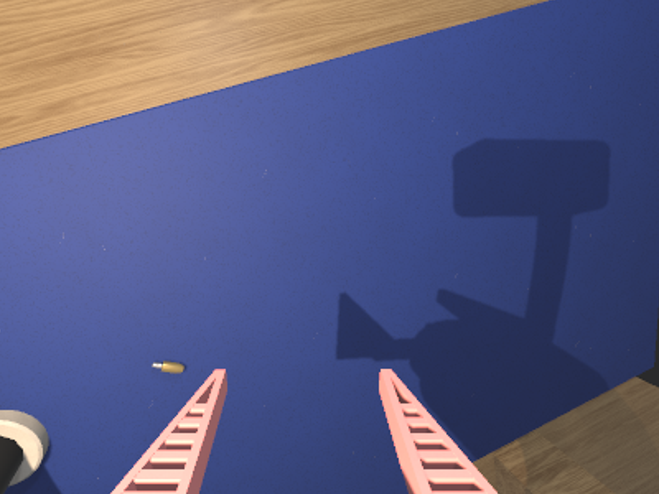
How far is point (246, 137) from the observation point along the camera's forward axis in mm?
383

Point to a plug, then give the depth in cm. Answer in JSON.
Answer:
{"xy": [168, 366], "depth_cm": 39.7}

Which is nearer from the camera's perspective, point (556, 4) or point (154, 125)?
point (154, 125)

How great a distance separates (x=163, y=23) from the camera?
82.9 centimetres

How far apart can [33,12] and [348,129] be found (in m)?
0.83

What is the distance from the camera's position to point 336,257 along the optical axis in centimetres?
45.5

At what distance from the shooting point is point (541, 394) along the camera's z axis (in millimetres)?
661

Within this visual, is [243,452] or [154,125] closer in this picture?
[154,125]

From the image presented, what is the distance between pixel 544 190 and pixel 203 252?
495 mm

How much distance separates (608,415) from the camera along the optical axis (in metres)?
1.86

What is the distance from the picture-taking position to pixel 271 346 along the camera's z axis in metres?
0.45

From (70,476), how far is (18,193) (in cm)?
34.6

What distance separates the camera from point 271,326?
444 millimetres

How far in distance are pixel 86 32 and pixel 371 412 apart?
1006 mm

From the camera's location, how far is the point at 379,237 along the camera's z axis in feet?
1.54

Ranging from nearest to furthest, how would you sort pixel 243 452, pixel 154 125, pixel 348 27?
pixel 154 125 < pixel 243 452 < pixel 348 27

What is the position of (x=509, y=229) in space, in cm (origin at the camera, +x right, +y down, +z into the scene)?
(26.4, -2.4, 54.4)

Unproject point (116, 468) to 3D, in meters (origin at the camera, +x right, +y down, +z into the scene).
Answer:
(-0.273, 0.283, 0.412)
